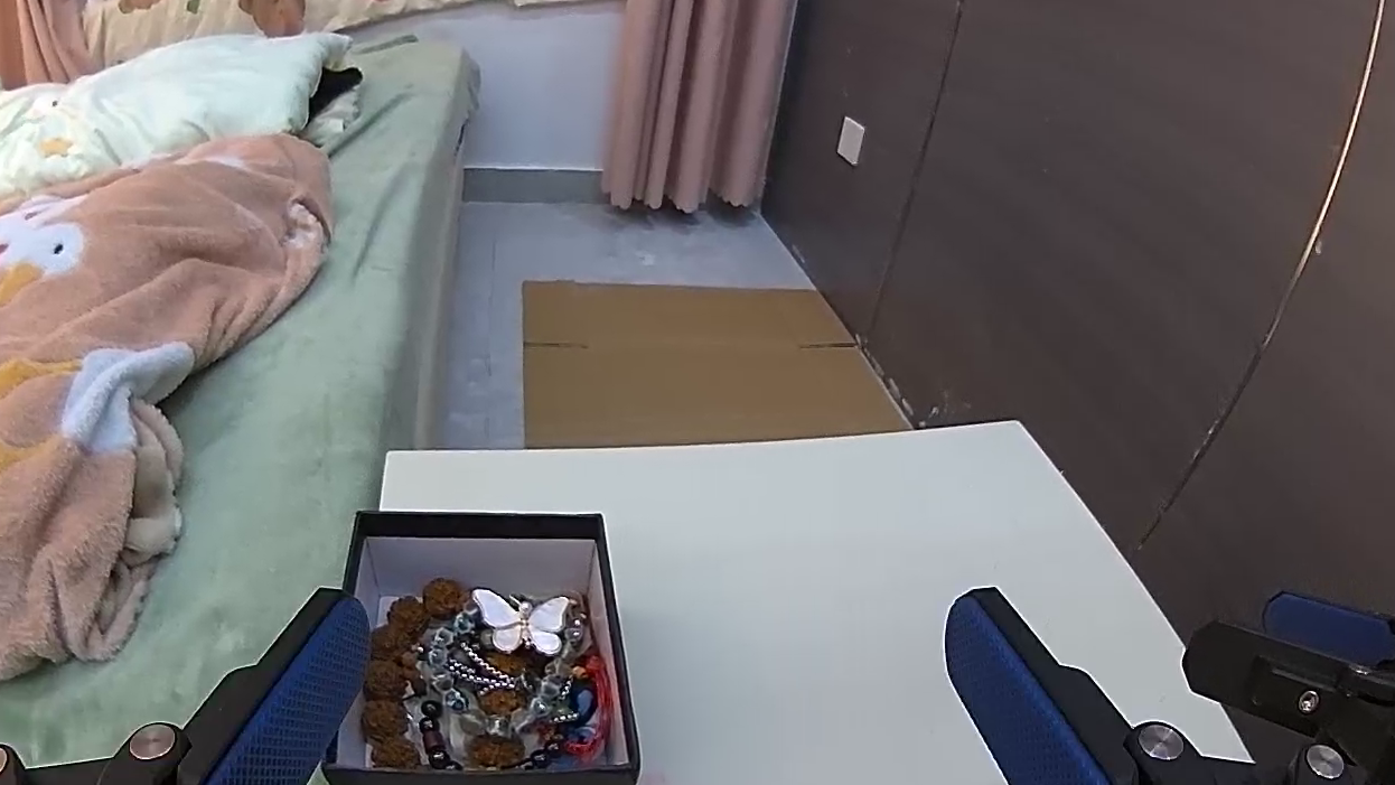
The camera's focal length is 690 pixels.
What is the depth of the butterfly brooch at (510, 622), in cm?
27.1
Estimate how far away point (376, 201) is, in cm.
65.7
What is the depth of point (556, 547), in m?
0.285
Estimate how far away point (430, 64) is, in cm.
120.3
